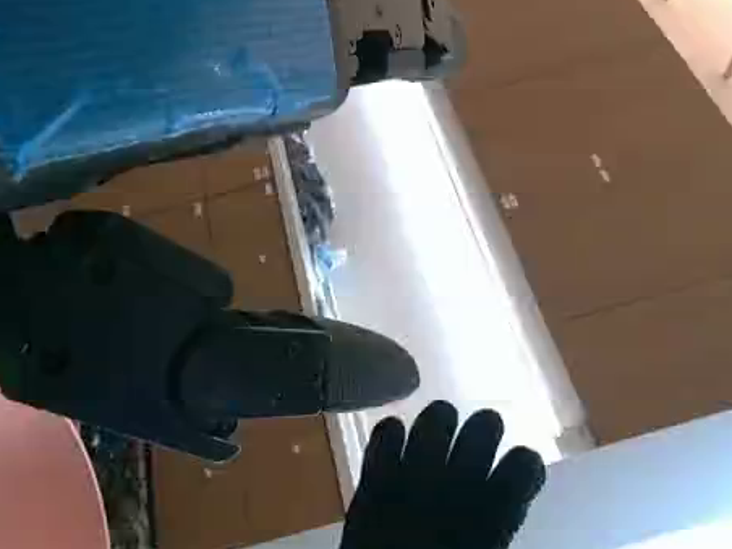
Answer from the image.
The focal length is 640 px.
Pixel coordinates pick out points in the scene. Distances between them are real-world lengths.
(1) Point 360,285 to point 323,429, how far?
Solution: About 0.54 m.
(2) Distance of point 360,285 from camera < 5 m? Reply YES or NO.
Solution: YES.
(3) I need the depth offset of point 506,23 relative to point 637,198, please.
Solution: About 0.40 m.
